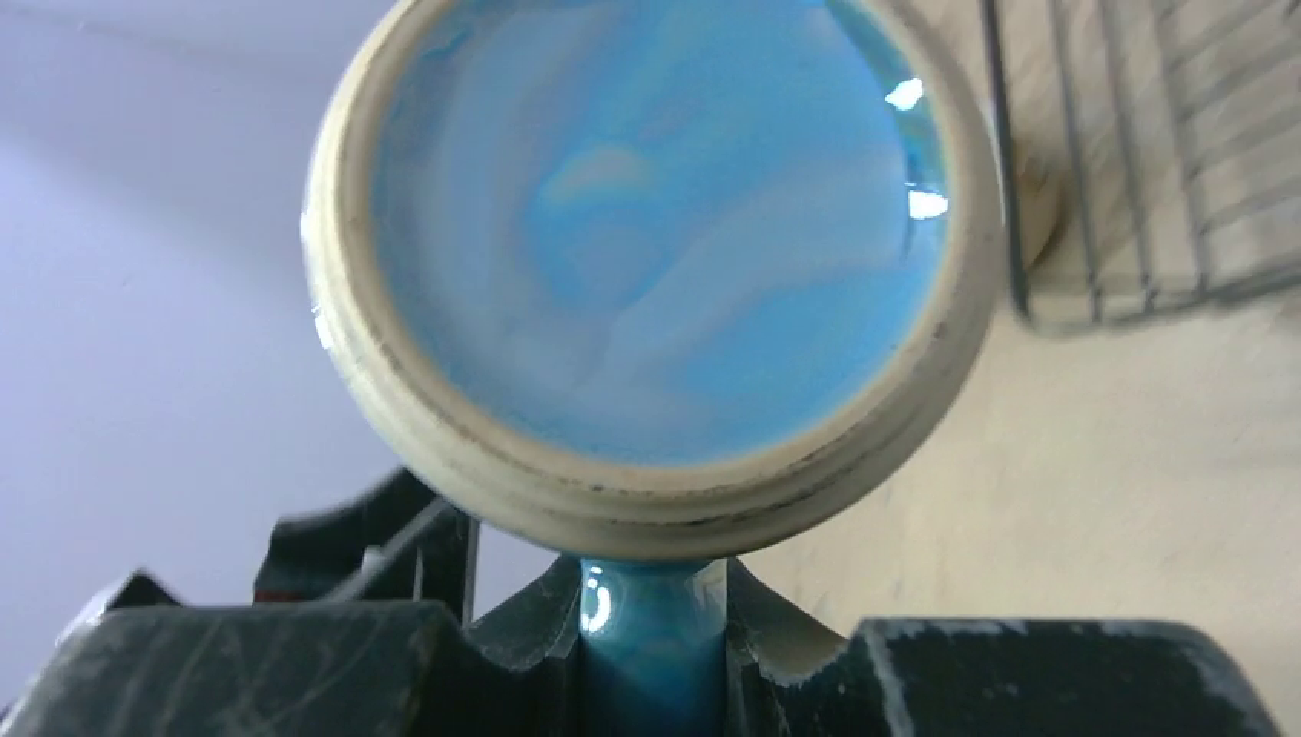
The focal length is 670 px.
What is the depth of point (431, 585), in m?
0.296
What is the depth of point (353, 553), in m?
0.376
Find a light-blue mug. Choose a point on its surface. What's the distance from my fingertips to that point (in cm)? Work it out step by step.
Where the fingertips would meet: pixel (651, 541), depth ≈ 14.6 cm
Light-blue mug: pixel (652, 221), depth ≈ 8.2 cm
Forward = object depth - fingertip depth = 8.2 - 14.6 = -6.4 cm
Right of the fingertips ≈ 0.1 cm
Down from the fingertips ≈ -5.5 cm
Distance = sqrt(forward^2 + right^2 + down^2) = sqrt((-6.4)^2 + 0.1^2 + (-5.5)^2) = 8.4 cm
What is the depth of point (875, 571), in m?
0.518
